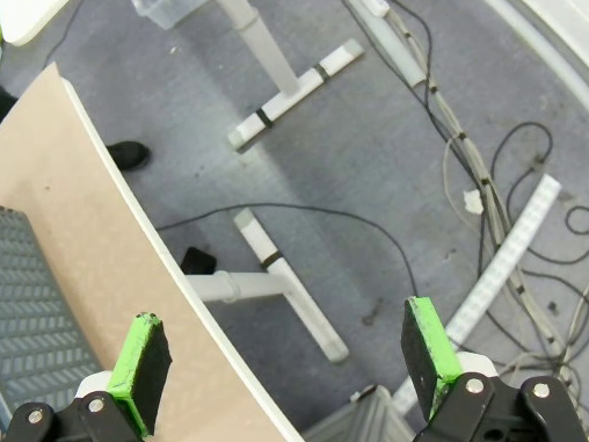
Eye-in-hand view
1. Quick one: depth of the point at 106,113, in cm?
About 147.1 cm from the camera.
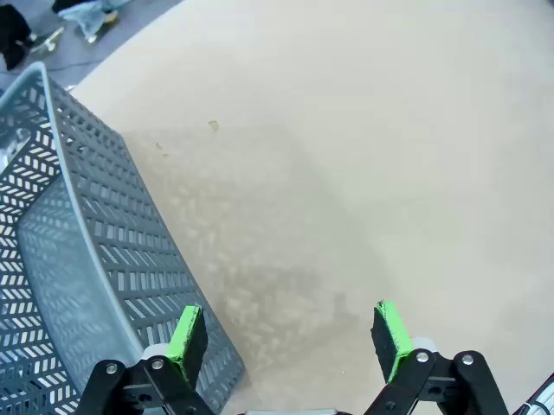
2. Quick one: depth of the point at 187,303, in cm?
About 22.1 cm from the camera.
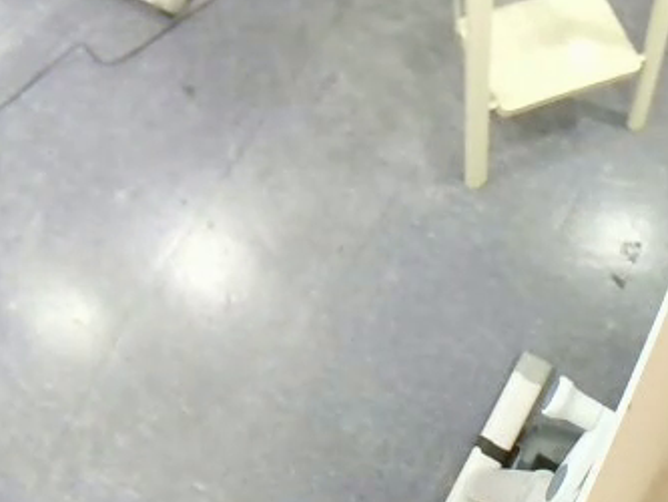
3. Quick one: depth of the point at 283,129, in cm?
About 137.5 cm from the camera.
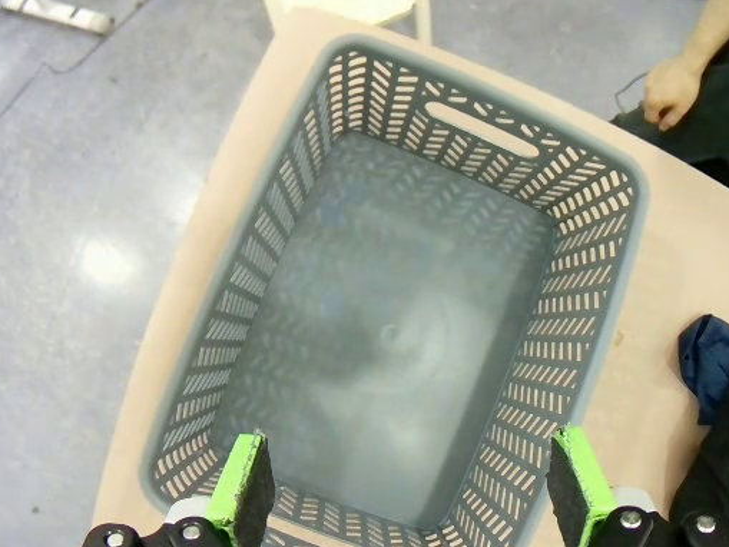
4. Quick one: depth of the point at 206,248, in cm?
About 40.2 cm from the camera.
